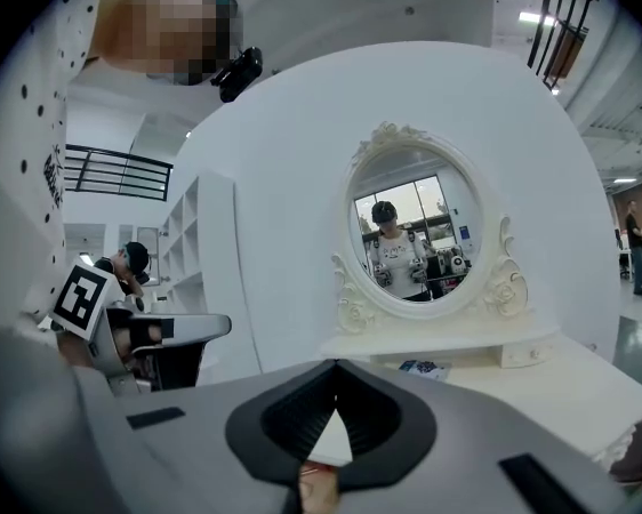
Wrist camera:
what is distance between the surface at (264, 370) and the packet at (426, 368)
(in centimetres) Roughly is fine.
96 centimetres

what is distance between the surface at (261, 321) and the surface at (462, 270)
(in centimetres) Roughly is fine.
100 centimetres

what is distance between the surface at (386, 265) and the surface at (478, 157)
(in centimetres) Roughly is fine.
50 centimetres

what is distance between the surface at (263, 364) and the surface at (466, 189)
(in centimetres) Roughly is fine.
134 centimetres

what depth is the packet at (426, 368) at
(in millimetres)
392 millimetres

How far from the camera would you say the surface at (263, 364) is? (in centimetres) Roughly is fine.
95 centimetres

